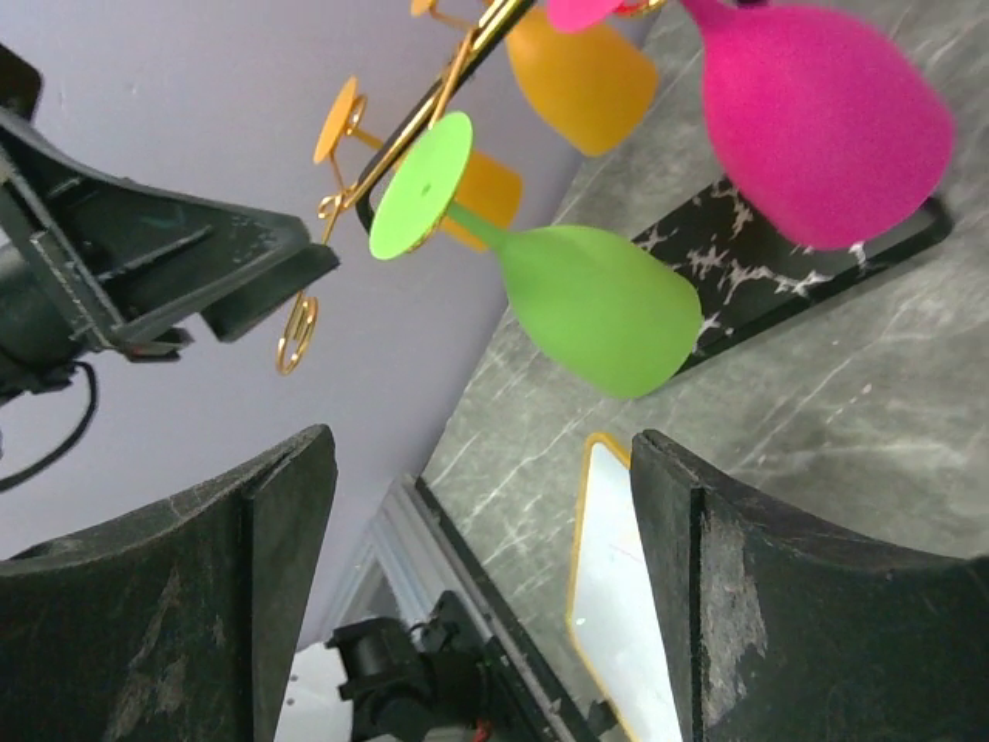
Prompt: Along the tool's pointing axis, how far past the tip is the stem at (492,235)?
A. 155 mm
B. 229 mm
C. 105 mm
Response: A. 155 mm

